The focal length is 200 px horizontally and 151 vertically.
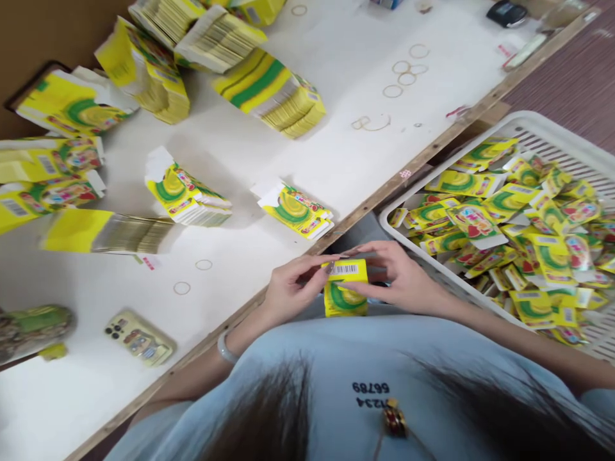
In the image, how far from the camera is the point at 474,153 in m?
0.450

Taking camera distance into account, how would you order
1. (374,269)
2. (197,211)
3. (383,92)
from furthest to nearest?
(383,92)
(197,211)
(374,269)

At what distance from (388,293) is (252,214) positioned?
0.971 ft

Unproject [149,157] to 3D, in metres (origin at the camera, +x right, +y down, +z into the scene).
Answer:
(-0.283, -0.172, 0.354)

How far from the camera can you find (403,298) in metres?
0.233

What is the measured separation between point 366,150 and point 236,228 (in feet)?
1.048

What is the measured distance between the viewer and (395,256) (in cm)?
23.7

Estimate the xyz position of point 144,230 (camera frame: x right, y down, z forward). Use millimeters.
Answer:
(-306, -1, 372)

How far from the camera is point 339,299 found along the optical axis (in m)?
0.252

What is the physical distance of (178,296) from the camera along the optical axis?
0.415m

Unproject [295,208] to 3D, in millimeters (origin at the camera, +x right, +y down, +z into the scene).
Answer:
(-21, -54, 368)

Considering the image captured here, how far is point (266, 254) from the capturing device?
397 mm

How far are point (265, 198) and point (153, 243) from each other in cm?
25.1

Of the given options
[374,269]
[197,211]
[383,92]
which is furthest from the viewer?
[383,92]

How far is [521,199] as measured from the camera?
40.1 centimetres

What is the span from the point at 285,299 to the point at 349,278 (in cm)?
8.5

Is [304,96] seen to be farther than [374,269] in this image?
Yes

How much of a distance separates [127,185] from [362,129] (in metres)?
0.502

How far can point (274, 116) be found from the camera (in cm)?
34.4

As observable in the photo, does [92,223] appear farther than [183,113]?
No

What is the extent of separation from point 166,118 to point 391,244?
19.94 inches

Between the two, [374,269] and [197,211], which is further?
[197,211]

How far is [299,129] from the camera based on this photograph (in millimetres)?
368
